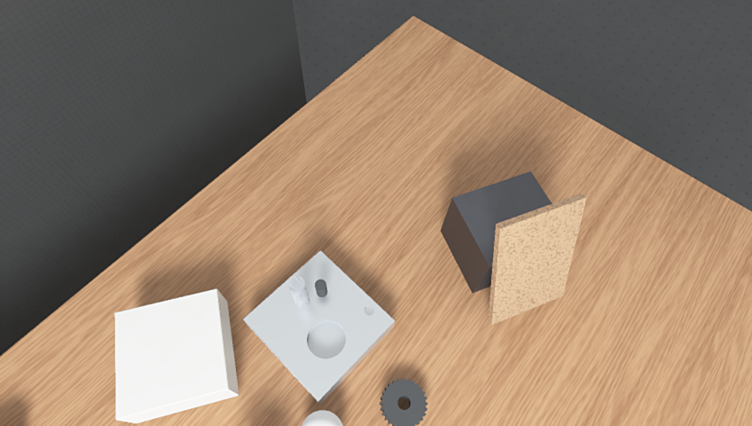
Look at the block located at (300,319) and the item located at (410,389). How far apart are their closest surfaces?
~3 centimeters.
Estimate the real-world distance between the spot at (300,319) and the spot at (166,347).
~12 centimeters.
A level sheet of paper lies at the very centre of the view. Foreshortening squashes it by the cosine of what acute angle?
~28°.
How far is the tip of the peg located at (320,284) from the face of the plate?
~2 centimeters.
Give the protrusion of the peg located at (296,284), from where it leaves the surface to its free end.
~5 centimeters.
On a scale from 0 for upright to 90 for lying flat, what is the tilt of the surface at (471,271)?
~0°.
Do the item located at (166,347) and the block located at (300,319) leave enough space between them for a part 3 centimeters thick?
No.
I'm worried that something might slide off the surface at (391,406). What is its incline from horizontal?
~0°.
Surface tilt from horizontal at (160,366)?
~0°.
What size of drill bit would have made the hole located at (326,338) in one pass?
~4 centimeters.
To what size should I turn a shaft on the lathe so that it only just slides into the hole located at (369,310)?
~1 centimeter.
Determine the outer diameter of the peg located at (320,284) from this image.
~1 centimeter.
